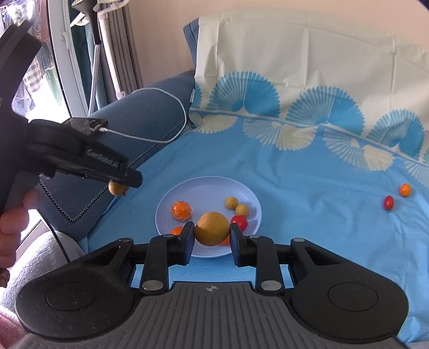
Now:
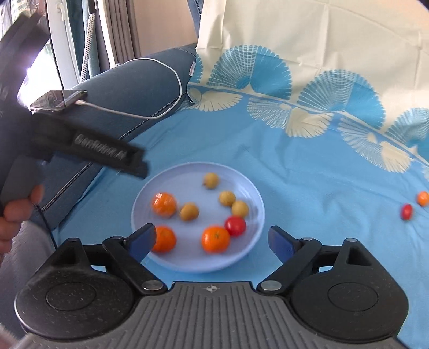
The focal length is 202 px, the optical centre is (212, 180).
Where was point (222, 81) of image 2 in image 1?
[219, 105]
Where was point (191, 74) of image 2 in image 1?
[191, 100]
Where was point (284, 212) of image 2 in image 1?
[278, 210]
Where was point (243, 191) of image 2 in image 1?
[243, 197]
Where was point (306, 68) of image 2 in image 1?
[291, 88]
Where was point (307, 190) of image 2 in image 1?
[296, 192]
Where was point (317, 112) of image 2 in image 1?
[304, 126]
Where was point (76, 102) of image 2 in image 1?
[100, 129]
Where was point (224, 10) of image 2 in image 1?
[217, 41]
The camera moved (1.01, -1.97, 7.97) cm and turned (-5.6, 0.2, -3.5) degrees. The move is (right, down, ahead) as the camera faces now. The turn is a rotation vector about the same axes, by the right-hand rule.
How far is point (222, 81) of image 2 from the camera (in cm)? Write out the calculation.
Match in image 1: (219, 105)
Lens distortion: too large to triangulate
Depth by eye ≈ 57.6 cm
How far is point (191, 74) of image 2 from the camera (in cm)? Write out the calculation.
Match in image 1: (191, 100)
Lens distortion: too large to triangulate
Depth by eye ≈ 57.1 cm
